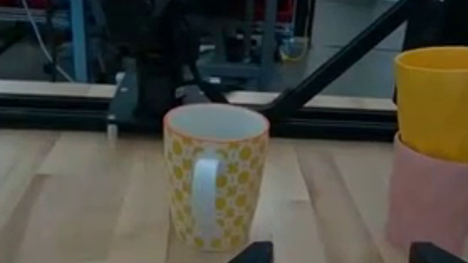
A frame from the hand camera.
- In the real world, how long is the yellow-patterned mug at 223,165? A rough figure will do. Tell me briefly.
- around 125 millimetres
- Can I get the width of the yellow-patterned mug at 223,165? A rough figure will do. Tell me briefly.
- About 72 millimetres, judging by the image.
